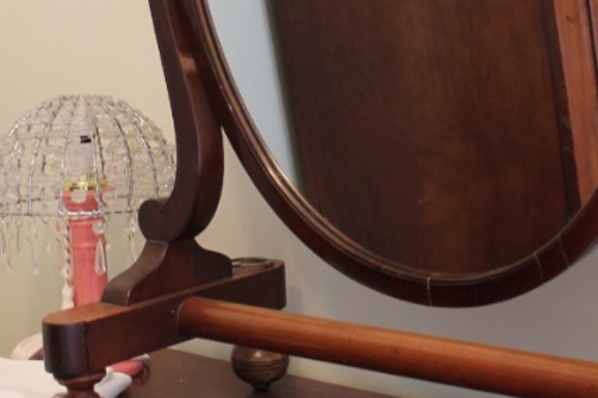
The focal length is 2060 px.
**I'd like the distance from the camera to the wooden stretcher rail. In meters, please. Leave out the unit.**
1.26

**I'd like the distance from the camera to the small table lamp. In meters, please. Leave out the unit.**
1.59

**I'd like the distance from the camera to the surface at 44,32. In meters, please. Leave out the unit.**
1.89

